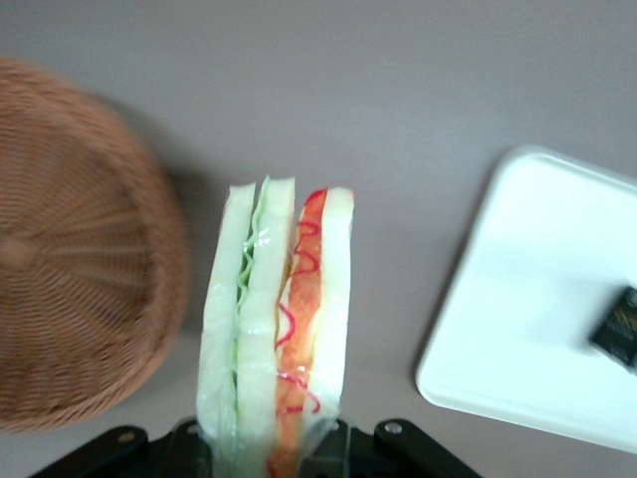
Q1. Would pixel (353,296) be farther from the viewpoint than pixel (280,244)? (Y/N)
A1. Y

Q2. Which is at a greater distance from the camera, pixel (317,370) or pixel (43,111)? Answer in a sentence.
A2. I think pixel (43,111).

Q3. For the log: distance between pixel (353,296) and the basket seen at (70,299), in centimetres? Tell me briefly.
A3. Straight line: 25.2cm.

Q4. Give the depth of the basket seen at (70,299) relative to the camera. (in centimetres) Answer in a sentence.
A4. I'd say 33.4cm.

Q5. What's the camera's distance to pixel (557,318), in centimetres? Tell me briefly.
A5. Roughly 38.6cm from the viewpoint.

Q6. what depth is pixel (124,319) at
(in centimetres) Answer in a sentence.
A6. Pixel (124,319) sits about 33.5cm away.

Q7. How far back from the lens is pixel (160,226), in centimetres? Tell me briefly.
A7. Looks like 29.9cm.

